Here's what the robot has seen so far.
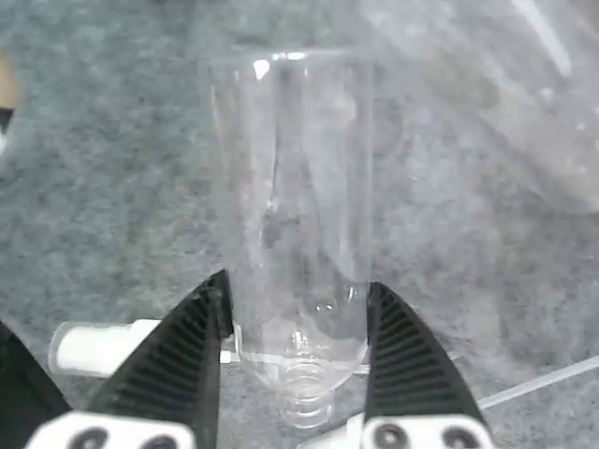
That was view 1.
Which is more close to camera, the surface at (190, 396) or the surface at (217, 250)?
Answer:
the surface at (190, 396)
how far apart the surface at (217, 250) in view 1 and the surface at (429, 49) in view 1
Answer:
about 9.5 centimeters
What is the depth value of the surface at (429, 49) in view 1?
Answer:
about 12.9 centimeters
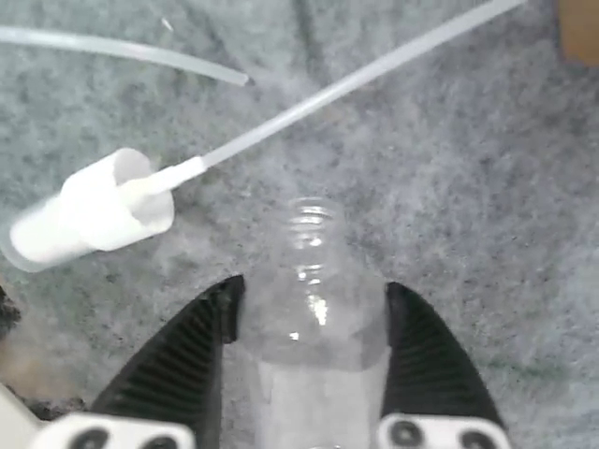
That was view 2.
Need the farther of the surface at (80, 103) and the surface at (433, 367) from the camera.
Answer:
the surface at (80, 103)
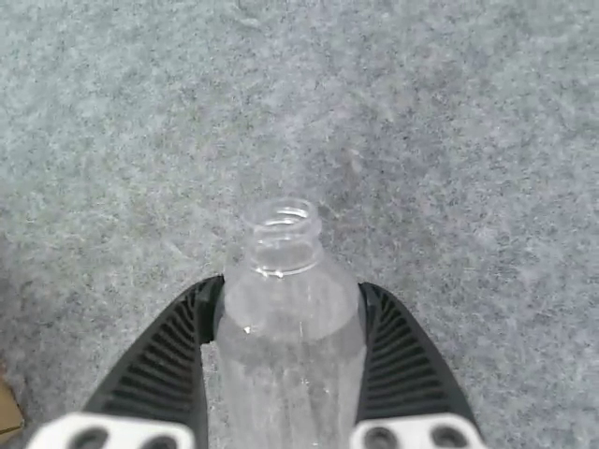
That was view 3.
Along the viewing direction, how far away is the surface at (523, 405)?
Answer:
about 17.8 centimeters
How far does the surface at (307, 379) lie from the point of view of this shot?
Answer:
about 13.1 centimeters
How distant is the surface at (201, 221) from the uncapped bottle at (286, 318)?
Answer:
about 10.6 centimeters
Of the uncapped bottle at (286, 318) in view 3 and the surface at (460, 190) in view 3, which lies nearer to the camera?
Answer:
the uncapped bottle at (286, 318) in view 3
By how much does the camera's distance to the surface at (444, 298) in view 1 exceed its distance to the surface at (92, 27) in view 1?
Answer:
about 3.2 centimeters
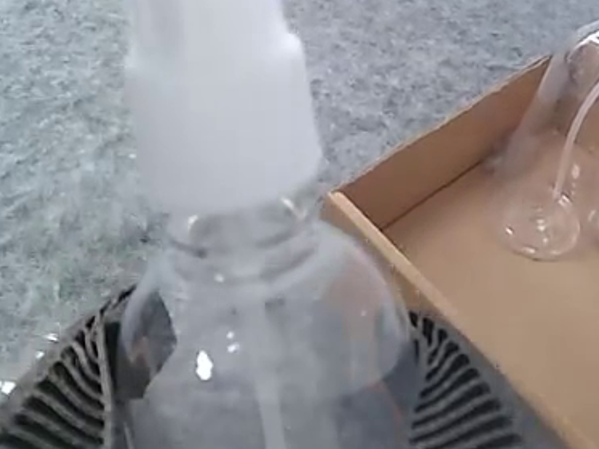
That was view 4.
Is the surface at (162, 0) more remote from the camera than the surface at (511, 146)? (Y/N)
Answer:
N
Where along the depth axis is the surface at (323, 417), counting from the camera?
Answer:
about 10.9 centimeters
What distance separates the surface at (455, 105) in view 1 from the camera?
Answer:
about 13.5 centimeters
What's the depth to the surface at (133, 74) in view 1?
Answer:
about 13.0 centimeters
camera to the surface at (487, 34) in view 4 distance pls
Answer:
about 38.5 centimeters
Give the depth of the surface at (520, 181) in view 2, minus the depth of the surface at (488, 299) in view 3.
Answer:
-6.0 centimeters
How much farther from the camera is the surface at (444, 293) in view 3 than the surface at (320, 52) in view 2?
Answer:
7.8 centimeters
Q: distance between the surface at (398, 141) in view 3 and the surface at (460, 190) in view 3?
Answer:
about 3.9 centimeters
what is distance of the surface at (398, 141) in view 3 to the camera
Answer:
about 21.3 centimeters
